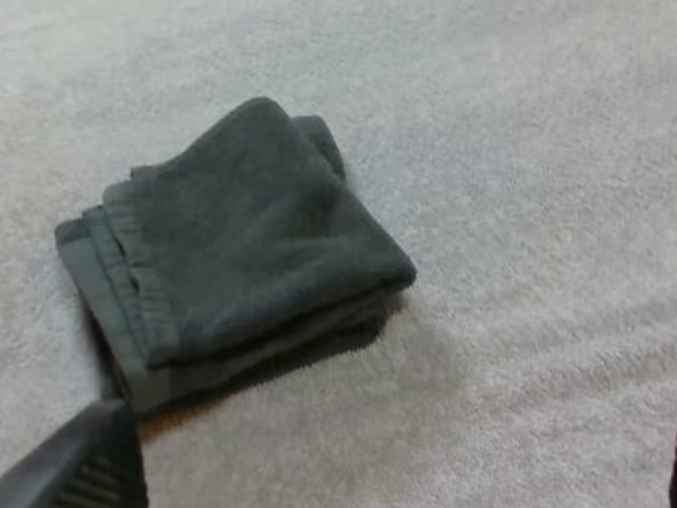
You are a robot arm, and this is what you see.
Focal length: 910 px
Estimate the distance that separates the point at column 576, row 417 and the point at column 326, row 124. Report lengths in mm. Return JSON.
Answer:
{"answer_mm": 251}
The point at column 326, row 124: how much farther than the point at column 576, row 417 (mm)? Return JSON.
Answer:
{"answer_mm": 157}
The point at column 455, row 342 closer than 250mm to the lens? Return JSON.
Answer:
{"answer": false}
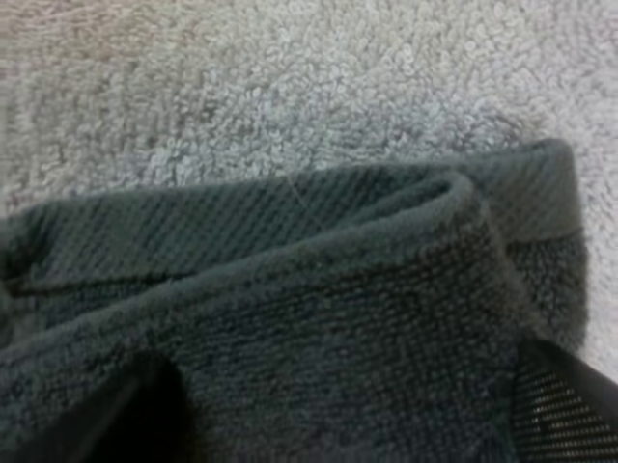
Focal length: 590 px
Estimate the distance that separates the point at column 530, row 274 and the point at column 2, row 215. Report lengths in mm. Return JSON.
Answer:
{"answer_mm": 111}
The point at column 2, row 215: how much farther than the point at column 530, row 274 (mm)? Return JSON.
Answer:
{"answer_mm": 24}
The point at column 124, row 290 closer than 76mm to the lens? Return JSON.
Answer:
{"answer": false}
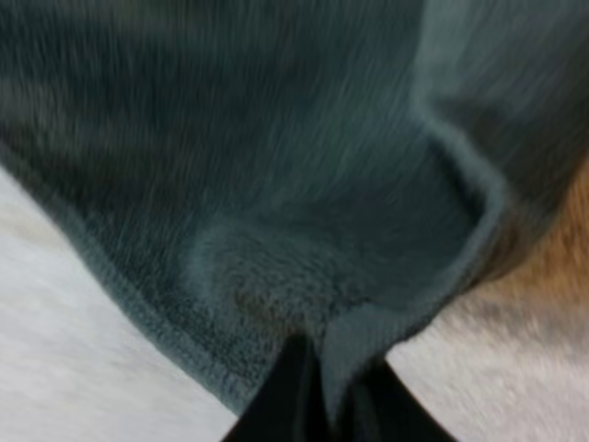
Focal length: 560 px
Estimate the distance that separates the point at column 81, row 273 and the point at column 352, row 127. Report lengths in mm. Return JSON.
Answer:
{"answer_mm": 165}
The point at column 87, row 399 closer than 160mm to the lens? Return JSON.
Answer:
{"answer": false}
